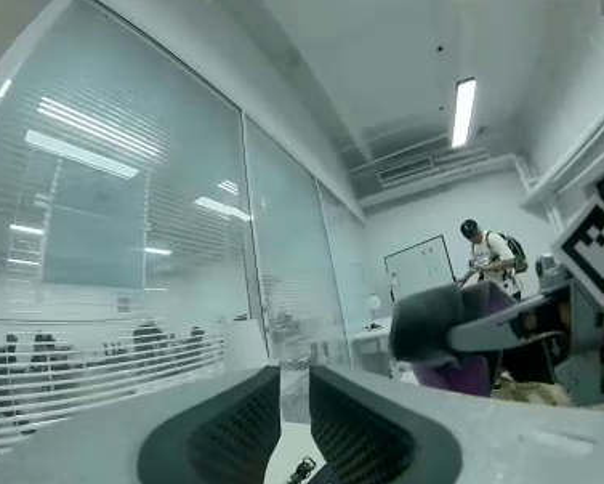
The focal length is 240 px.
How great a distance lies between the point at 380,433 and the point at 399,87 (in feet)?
10.669

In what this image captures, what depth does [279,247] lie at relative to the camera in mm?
1390

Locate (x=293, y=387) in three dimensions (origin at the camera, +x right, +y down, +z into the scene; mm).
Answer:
(-39, 755, 1140)

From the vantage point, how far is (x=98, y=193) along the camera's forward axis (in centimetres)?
57.6

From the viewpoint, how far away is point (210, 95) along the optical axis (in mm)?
1150

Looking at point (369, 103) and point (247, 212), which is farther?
point (369, 103)

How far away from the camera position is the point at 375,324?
230.3 cm

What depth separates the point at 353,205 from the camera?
3448 millimetres

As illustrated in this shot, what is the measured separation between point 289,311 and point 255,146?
101.6cm

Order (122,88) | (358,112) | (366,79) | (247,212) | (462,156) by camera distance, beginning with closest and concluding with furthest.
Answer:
(122,88)
(247,212)
(366,79)
(358,112)
(462,156)

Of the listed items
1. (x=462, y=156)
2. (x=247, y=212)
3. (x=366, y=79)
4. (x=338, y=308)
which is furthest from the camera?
(x=462, y=156)

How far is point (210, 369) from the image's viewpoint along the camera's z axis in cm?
77.5

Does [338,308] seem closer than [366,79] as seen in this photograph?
Yes

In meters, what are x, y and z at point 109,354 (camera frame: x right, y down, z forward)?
(-0.506, 0.295, 0.497)

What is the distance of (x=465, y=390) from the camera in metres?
0.191

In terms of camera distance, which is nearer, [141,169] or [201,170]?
[141,169]

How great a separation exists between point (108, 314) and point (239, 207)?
76.1cm

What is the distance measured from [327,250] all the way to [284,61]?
1935mm

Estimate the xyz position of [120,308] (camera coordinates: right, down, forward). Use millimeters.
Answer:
(-505, 183, 566)

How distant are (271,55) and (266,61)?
0.510 ft

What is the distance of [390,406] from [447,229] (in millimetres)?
4156

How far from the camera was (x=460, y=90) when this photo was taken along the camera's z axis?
188.9 centimetres

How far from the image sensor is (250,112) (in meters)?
1.456
